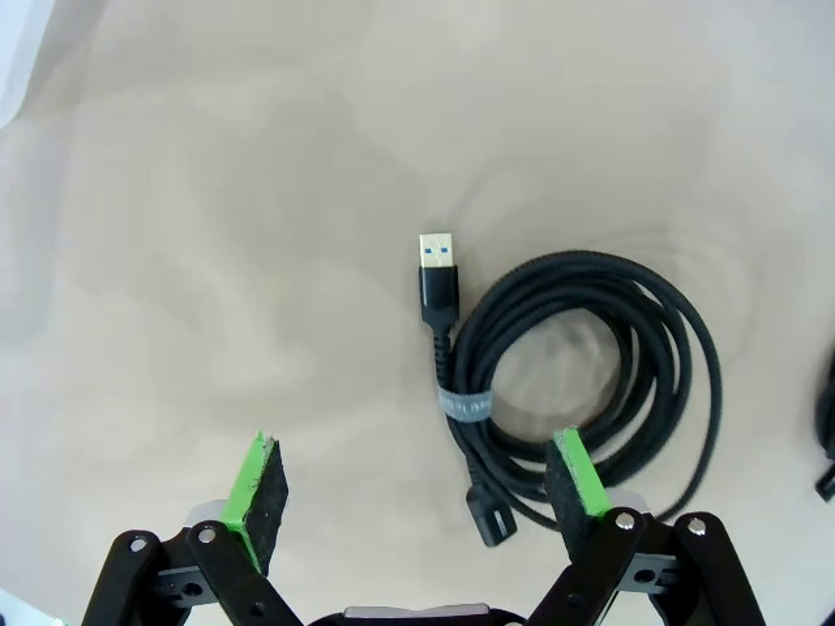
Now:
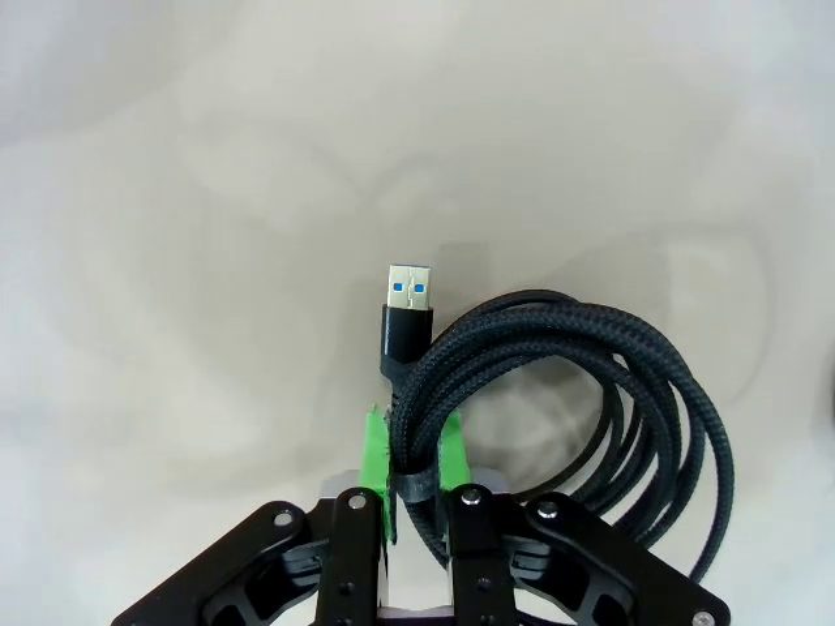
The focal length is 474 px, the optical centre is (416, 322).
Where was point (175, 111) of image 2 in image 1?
[307, 83]
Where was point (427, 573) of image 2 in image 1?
[457, 527]
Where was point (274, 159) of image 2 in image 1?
[392, 140]
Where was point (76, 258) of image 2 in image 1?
[183, 199]
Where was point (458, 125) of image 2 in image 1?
[544, 137]
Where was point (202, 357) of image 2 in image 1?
[296, 304]
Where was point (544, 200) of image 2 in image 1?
[602, 206]
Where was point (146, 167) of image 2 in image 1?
[272, 127]
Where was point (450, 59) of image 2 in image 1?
[544, 83]
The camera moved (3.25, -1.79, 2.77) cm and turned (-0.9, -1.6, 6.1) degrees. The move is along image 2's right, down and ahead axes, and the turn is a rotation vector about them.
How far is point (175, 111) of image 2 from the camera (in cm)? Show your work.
In image 1: (307, 83)
Lens distortion: too large to triangulate
Depth ≈ 12.8 cm
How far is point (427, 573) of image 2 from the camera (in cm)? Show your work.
In image 1: (457, 527)
Lens distortion: too large to triangulate
Depth ≈ 19.5 cm
